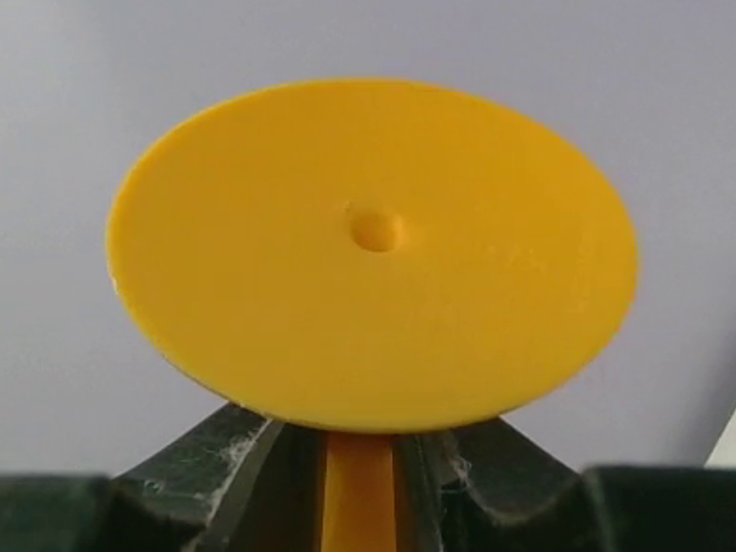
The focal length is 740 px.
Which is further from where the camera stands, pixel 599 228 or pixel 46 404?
pixel 46 404

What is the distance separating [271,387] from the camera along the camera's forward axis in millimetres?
83

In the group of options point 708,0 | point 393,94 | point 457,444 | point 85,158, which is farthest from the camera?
point 708,0

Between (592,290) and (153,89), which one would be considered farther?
(153,89)

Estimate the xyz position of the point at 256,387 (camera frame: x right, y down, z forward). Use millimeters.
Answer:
(-13, 13, 83)

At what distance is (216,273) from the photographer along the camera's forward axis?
0.303 feet

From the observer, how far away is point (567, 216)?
103 millimetres

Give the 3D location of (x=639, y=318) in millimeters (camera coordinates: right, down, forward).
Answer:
(243, 38, 656)

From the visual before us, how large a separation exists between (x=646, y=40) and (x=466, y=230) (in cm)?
60.8

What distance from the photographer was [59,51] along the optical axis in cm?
53.6

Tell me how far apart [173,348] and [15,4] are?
540mm

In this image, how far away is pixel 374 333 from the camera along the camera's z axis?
89 mm

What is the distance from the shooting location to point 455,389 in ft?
0.279

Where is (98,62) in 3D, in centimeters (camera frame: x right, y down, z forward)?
(-19.9, -15.7, 54.2)

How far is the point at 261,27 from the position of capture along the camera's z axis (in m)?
0.562

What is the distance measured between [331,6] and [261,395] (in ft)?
1.760

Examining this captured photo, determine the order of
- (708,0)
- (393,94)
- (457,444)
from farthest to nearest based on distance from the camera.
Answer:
(708,0) > (393,94) > (457,444)

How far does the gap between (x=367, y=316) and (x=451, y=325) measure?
0.010m

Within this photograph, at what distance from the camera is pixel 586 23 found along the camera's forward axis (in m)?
0.616

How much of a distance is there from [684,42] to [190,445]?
66.2 centimetres

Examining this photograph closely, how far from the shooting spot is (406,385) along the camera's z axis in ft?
0.279

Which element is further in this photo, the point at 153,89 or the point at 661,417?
the point at 661,417

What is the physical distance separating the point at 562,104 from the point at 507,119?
0.535 m
